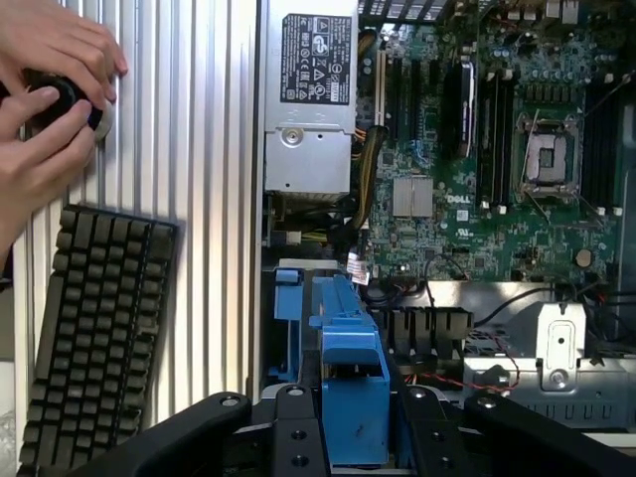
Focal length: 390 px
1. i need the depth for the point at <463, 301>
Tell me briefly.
18.2 in from the camera.
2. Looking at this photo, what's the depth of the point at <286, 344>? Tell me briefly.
Depth: 13.4 in.
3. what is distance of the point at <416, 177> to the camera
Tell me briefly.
Maybe 17.0 in.
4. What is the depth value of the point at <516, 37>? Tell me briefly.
16.8 in.
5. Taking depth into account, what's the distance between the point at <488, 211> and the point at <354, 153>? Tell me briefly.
About 6.7 in apart.
